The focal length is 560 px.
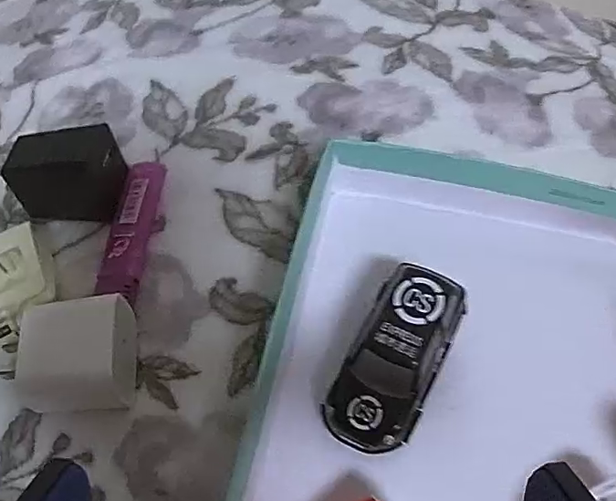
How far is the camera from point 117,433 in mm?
202

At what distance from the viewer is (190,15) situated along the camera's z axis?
355mm

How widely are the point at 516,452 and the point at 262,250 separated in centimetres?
13.6

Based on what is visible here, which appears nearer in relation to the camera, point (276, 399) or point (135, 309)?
point (276, 399)

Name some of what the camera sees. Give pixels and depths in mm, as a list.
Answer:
- teal tray (275, 355): 193 mm
- white charger (78, 355): 193 mm
- purple stick (133, 232): 243 mm
- black toy car (398, 360): 185 mm
- black charger (65, 186): 239 mm

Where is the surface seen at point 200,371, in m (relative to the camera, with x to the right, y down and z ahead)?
(-0.043, 0.048, 0.216)

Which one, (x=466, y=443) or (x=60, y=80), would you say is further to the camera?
(x=60, y=80)

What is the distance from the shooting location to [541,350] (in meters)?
0.213

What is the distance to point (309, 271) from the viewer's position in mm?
228

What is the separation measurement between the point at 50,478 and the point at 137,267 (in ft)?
0.499

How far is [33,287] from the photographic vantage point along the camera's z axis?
216mm

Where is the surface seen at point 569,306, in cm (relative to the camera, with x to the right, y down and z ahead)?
(11.3, 2.2, 22.4)

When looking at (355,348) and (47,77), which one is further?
(47,77)

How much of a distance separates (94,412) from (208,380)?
49mm

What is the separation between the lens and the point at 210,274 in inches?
9.49

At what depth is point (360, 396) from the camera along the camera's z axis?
0.614ft

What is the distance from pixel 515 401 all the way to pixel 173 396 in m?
0.133

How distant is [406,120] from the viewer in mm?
288
